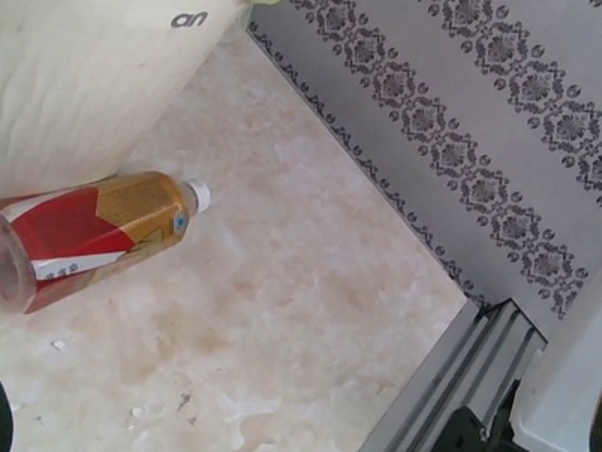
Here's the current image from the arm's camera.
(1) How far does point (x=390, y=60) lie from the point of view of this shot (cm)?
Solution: 75.4 cm
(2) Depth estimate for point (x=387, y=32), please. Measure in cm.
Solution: 74.2 cm
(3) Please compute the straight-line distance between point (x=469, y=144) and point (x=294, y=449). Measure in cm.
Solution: 43.6 cm
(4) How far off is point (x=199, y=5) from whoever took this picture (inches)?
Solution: 12.1 in
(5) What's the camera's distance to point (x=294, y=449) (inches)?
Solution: 19.1 in
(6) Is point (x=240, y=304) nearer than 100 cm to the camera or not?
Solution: Yes
